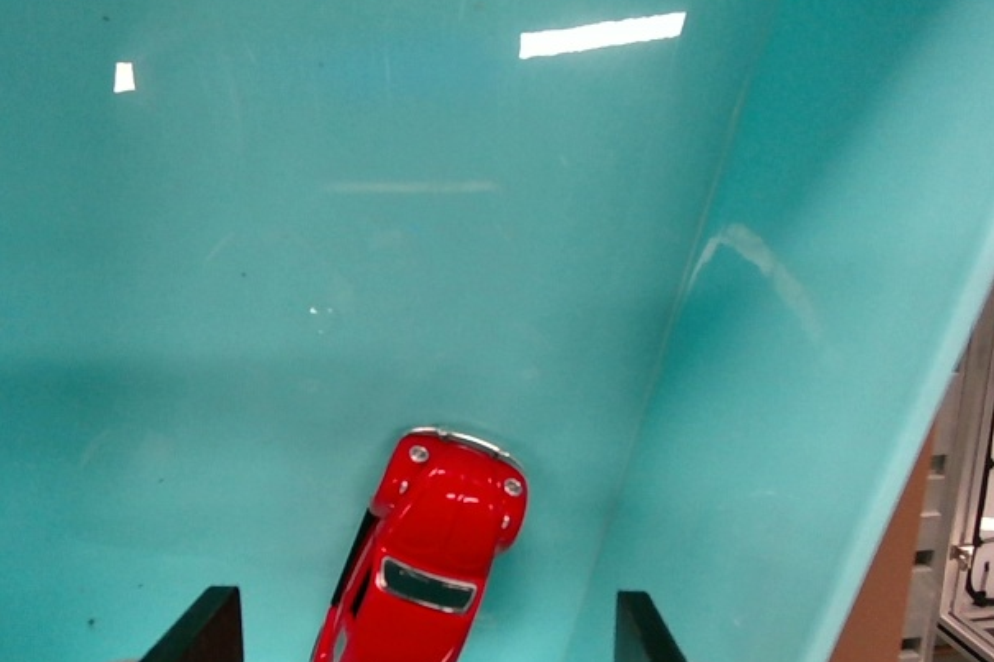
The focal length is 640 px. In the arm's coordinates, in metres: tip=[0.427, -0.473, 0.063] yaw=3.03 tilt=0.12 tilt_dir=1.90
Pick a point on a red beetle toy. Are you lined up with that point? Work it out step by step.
Red beetle toy: at (423, 577)
Spot straight below the gripper: (433, 544)
Error right in the picture ~ -0.004 m
Error up in the picture ~ -0.010 m
Picture right, in the arm's axes = (cos(yaw), sin(yaw)) = (cos(3.03), sin(3.03)) = (-0.994, 0.111)
Picture up, in the arm's axes = (-sin(yaw), cos(yaw)) = (-0.111, -0.994)
Move = error right * picture right + error up * picture up = -0.004 * (-0.994, 0.111) + (-0.010) * (-0.111, -0.994) = (0.005, 0.009) m
Goal = tip + move = (0.427, -0.473) + (0.005, 0.009) = (0.432, -0.464) m
Distance to move = sqrt(0.005**2 + 0.009**2) = 0.010 m
Lined up (within 0.02 m)? 0.010 < 0.02, so yes
